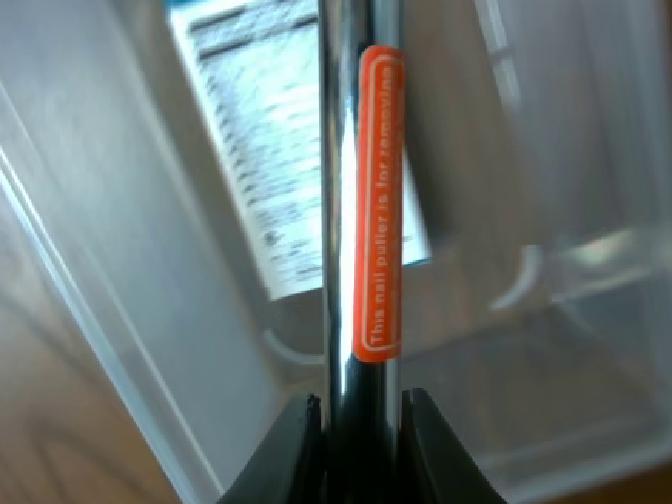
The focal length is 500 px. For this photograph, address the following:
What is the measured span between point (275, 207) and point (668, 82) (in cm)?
19.0

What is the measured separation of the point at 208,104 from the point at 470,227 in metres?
0.14

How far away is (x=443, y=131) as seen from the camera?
0.23 m

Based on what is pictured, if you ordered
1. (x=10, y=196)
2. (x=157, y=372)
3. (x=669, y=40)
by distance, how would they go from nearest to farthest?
(x=669, y=40) → (x=10, y=196) → (x=157, y=372)

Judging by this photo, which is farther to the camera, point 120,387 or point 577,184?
point 120,387

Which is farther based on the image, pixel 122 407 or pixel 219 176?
pixel 122 407

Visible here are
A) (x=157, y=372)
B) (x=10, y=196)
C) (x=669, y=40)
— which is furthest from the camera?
(x=157, y=372)

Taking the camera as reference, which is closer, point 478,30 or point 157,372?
point 478,30

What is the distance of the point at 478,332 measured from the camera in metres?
0.27

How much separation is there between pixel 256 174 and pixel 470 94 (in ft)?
0.34

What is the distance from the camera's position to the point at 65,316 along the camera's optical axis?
272 millimetres

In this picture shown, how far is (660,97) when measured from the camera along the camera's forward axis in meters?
0.23

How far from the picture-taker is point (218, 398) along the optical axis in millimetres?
285

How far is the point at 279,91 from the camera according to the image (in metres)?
0.21

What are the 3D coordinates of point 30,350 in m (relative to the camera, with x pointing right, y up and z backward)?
(-0.169, -0.054, -0.279)

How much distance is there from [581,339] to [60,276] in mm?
279

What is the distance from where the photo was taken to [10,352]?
0.919 feet

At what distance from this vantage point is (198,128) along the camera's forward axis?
0.782 ft

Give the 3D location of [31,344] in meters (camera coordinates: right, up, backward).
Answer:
(-0.167, -0.051, -0.278)

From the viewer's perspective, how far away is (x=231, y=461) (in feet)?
0.98

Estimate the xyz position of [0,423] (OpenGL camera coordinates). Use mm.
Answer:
(-195, -100, -295)

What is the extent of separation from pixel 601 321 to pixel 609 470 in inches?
3.96

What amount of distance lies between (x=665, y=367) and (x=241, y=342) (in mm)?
234
